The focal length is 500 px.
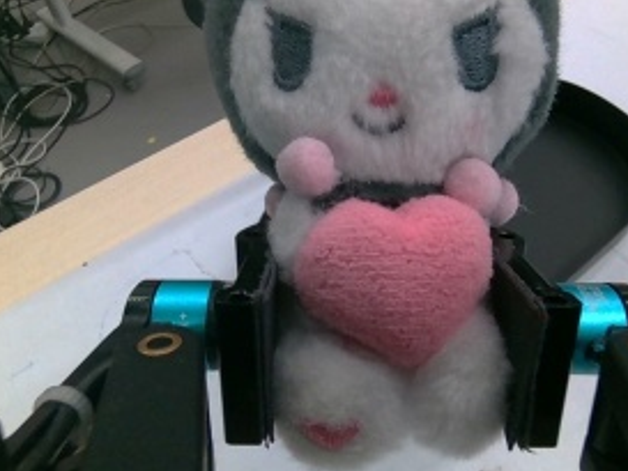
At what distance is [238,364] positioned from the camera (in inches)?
3.04

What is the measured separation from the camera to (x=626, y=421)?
0.062 meters

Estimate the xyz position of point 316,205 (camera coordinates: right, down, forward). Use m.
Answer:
(0.000, -0.005, 0.089)

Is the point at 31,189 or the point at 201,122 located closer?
the point at 31,189

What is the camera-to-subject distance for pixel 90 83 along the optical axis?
4.818 ft

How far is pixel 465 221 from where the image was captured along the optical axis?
81 mm

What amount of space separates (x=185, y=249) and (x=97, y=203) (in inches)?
3.99

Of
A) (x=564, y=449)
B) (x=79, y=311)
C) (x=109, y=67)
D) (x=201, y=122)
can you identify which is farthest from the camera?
(x=109, y=67)

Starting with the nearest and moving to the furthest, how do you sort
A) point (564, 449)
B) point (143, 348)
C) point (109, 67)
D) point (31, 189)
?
1. point (143, 348)
2. point (564, 449)
3. point (31, 189)
4. point (109, 67)

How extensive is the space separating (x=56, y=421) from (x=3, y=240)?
0.358 meters

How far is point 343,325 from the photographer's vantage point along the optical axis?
0.269 feet

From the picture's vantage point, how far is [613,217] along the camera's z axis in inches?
12.85

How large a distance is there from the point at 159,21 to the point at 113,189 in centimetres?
147.9

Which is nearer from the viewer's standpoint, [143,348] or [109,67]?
[143,348]

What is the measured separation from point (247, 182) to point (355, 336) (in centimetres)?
28.9

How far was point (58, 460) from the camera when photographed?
0.202 ft

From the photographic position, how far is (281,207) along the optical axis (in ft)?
0.300

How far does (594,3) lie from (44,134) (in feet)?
4.328

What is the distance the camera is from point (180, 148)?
0.413m

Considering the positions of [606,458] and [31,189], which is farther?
[31,189]

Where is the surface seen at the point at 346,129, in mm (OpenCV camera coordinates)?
(6, -18, 85)

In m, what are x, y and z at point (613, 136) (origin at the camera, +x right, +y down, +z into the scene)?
(0.217, -0.072, 0.354)
